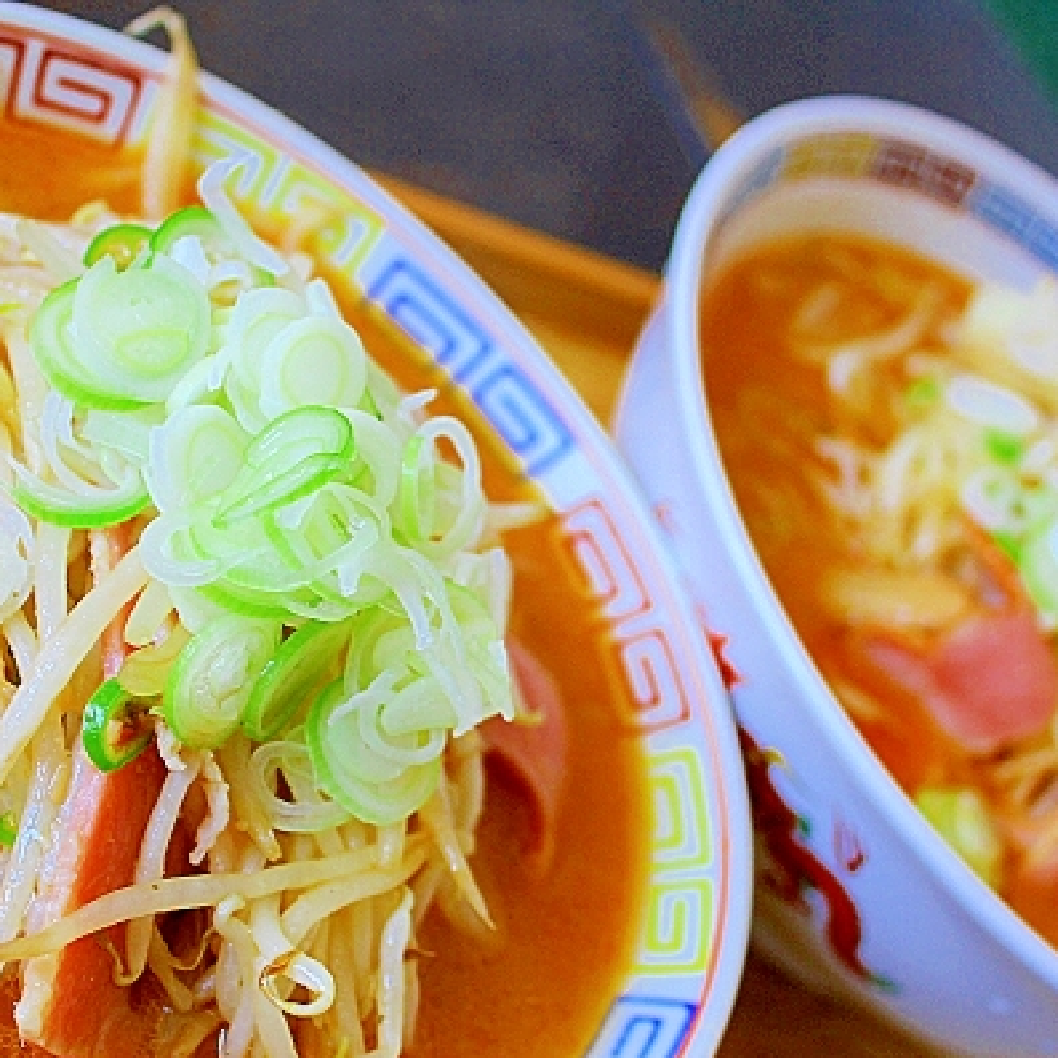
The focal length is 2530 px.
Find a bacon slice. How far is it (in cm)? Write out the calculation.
Pixel: (75, 880)
Edge pixels: (75, 1056), (113, 550)
Apparent size = √((113 - 75)² + (1056 - 550)²) = 507 px
Actual size ≈ 6.7 cm
Distance from the camera = focal length · actual size / apparent size = 2530 · 6.7 / 507 = 33.4 cm
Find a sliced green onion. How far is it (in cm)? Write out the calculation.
Pixel: (363, 763)
Edge pixels: (310, 712), (411, 814)
Apparent size = √((411 - 310)² + (814 - 712)²) = 144 px
Actual size ≈ 1.9 cm
Distance from the camera = focal length · actual size / apparent size = 2530 · 1.9 / 144 = 33.4 cm
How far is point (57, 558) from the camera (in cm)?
34.1
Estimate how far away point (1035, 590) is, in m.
0.45
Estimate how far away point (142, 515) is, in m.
0.34
